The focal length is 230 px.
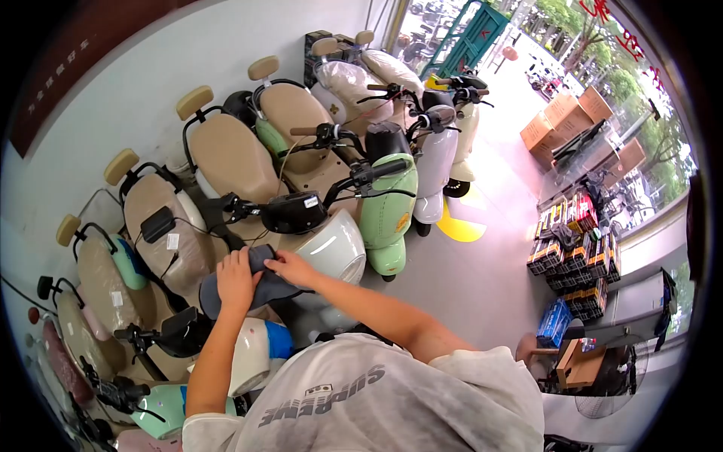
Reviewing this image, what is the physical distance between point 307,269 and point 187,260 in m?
0.69

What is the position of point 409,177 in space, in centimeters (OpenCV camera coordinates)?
(26.9, -23.9, 104.2)

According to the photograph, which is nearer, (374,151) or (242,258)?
(242,258)

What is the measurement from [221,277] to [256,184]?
624mm

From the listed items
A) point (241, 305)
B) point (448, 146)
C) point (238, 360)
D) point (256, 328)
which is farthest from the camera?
point (448, 146)

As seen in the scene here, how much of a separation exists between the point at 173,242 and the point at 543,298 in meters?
3.10

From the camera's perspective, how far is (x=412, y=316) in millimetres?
379

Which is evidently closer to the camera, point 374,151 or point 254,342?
point 254,342

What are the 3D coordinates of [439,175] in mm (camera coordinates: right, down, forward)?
(533, -323, 1324)

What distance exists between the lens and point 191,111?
84.9 centimetres

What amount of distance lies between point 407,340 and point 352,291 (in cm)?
14.4

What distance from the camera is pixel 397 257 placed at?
1.32 meters

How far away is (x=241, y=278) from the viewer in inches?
18.31

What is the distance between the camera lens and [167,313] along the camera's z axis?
0.98 meters

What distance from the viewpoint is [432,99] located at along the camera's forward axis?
0.94 m

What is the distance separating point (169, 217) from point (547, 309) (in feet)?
10.54

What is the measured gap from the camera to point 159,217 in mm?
765

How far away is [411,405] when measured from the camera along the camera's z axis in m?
0.18

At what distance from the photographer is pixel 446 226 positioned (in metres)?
1.87

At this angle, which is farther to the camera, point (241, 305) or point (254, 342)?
point (254, 342)

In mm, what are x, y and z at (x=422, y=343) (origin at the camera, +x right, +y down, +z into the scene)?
(116, 190, 337)

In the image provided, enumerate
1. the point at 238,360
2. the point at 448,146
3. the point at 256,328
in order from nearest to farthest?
the point at 238,360, the point at 256,328, the point at 448,146

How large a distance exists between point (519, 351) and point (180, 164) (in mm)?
3403
